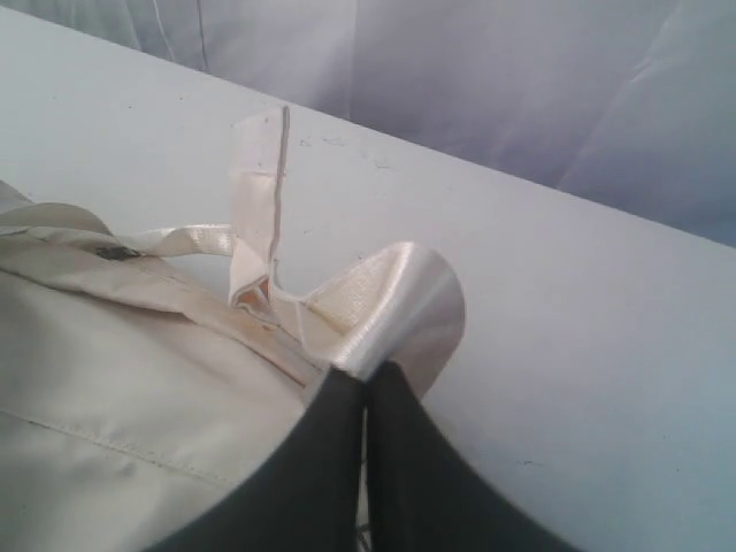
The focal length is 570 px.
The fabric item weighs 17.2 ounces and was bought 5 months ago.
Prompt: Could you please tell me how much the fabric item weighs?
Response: The fabric item weighs 17.2 ounces.

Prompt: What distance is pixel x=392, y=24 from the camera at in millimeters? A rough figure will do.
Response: 488 mm

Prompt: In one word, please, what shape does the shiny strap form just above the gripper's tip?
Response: Loop

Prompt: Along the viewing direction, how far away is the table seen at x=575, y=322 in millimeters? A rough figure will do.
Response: 454 mm

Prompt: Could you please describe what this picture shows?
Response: A dark gripper is positioned over a beige fabric item with a shiny, looped strap, which rests on a plain white surface.

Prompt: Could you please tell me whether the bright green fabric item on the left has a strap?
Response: It does have a strap, but the fabric item is beige rather than bright green.

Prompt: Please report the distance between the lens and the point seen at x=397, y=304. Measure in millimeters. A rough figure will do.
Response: 121 mm

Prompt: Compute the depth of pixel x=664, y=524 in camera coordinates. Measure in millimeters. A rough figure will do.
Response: 391 mm

